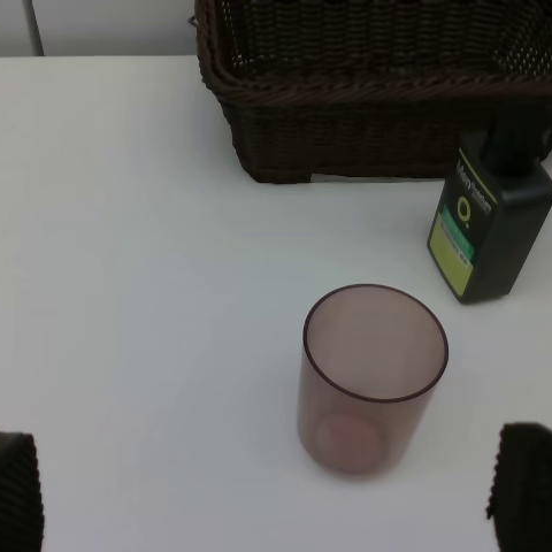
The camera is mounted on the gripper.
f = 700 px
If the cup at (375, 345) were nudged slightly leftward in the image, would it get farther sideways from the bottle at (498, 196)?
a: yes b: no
a: yes

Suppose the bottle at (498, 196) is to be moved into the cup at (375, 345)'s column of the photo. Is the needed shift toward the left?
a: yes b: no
a: yes

